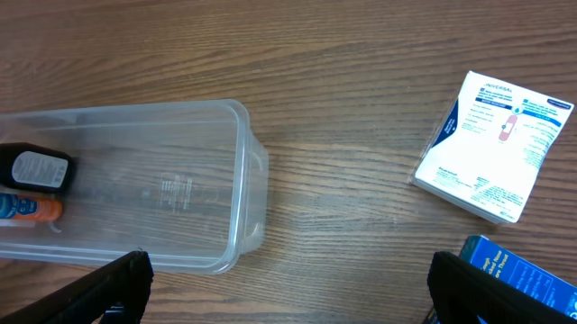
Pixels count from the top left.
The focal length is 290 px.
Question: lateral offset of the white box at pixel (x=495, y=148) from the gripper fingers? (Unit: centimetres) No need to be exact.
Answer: Right 17 centimetres.

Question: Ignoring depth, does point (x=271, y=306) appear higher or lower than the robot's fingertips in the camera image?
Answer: Lower.

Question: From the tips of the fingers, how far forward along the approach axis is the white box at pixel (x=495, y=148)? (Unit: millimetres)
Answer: 146 millimetres.

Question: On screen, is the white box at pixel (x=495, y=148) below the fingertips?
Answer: No.

